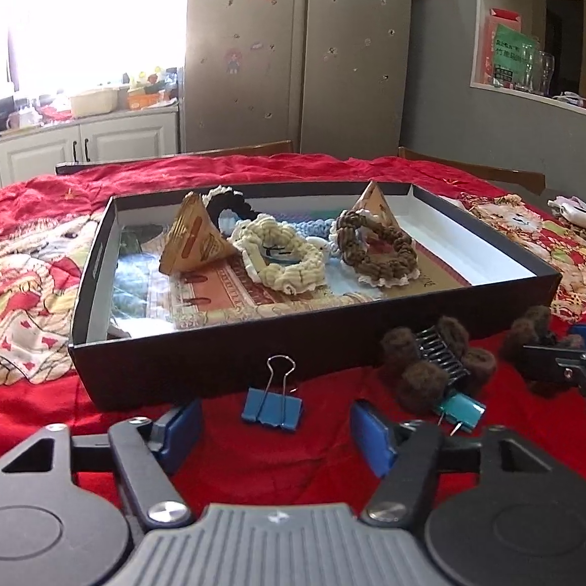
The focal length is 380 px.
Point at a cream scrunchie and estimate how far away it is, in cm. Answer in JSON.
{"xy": [259, 233], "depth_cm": 26.0}
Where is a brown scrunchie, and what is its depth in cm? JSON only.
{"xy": [400, 265], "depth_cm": 25.8}
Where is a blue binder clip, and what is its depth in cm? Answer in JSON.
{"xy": [265, 407], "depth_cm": 16.9}
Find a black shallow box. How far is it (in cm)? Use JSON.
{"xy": [208, 361], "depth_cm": 16.6}
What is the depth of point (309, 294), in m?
0.250
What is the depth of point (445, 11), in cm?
105.3
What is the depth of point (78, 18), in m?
1.374
